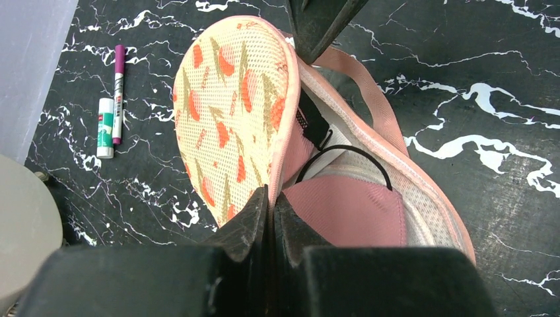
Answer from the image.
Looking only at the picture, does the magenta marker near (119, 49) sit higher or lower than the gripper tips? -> Higher.
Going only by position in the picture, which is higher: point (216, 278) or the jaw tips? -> The jaw tips.
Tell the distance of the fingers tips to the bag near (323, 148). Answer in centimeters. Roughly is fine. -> Approximately 9 centimetres.
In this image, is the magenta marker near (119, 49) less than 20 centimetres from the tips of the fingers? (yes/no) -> No.
